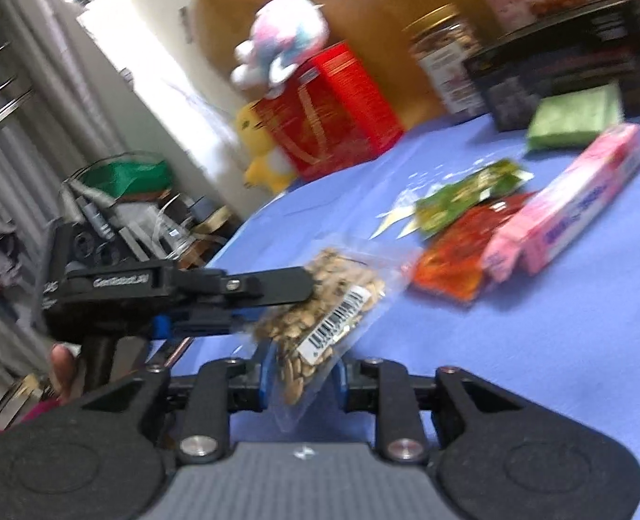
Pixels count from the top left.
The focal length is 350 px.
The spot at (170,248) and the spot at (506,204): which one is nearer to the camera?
the spot at (506,204)
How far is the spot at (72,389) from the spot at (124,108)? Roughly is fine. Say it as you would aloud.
thirty-seven inches
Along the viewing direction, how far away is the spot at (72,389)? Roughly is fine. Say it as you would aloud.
seven inches
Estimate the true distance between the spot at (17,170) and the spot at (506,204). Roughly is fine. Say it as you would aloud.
eighty-eight inches
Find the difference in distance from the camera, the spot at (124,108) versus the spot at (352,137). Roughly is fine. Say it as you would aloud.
twelve inches
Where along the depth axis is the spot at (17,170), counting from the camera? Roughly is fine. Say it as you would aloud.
fifty-four inches
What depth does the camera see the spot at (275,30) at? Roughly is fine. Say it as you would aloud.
eighteen inches
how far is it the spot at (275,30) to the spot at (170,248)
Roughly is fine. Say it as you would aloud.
twenty-seven inches
